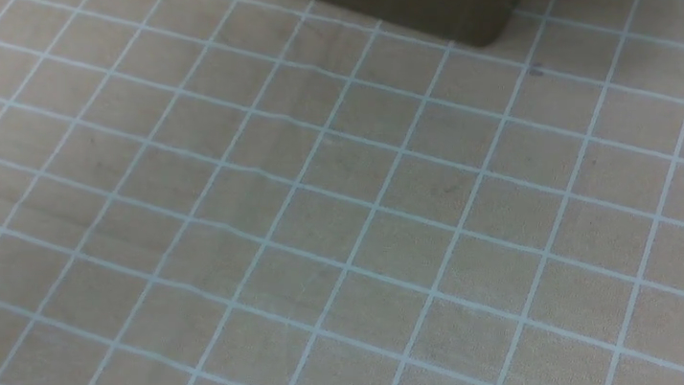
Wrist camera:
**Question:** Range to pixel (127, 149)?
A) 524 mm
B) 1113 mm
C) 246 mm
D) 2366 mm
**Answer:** A

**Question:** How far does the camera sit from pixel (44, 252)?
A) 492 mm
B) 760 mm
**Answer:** A

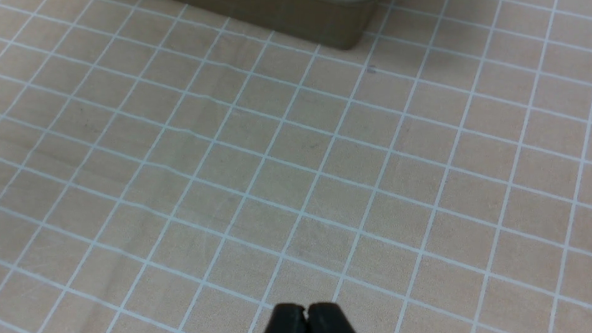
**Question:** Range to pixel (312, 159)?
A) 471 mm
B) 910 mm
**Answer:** A

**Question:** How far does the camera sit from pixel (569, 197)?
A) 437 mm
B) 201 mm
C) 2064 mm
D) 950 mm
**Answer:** A

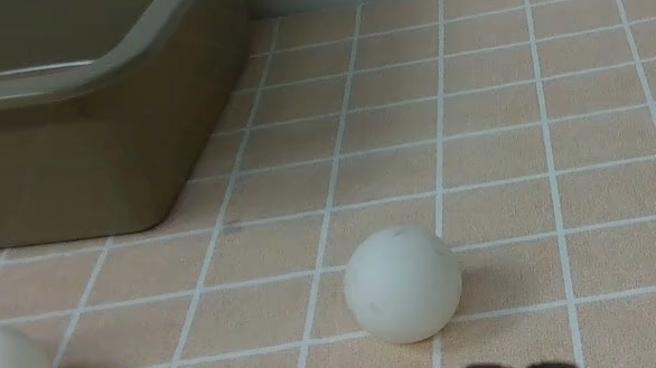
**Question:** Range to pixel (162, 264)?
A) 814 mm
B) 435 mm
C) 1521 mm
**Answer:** B

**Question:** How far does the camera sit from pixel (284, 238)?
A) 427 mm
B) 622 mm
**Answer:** A

